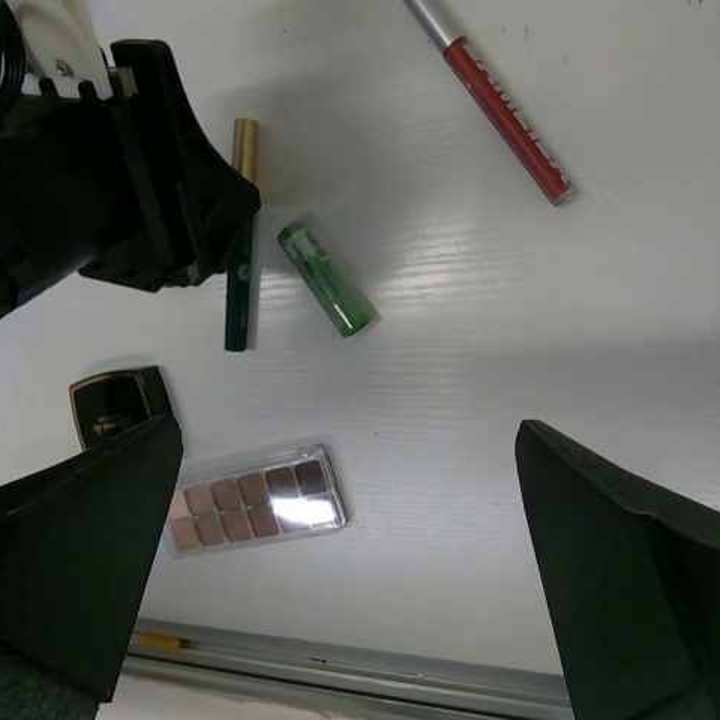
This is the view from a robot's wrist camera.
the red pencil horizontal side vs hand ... right
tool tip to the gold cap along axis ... 0.217 meters
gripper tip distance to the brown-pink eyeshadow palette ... 0.233 meters
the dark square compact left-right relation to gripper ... left
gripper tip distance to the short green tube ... 0.183 meters
